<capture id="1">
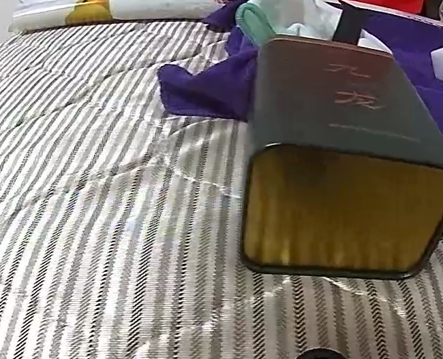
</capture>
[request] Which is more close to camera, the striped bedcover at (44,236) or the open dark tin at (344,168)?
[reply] The open dark tin.
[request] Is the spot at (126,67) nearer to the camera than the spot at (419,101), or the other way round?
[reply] The spot at (419,101).
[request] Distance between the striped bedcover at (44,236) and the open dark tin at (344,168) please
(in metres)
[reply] Roughly 0.140 meters.
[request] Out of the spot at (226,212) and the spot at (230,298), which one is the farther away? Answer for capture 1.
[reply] The spot at (226,212).
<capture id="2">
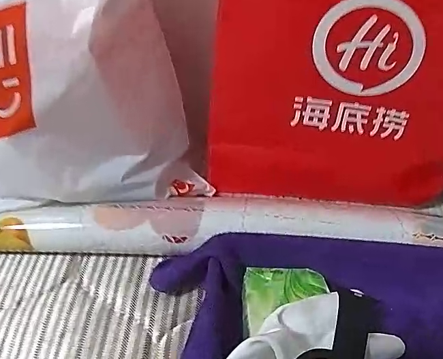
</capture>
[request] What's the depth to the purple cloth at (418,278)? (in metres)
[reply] Roughly 0.285 meters.
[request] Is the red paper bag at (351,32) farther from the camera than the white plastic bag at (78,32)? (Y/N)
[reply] Y.
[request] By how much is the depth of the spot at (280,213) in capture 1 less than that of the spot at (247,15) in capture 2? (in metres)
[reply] 0.143 meters.
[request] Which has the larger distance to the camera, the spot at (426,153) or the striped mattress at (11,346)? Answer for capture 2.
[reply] The spot at (426,153).
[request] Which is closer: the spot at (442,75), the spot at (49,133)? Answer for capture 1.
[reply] The spot at (49,133).
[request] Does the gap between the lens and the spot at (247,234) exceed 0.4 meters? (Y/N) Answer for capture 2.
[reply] N.
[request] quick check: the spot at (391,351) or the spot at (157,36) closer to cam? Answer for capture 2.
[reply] The spot at (391,351).
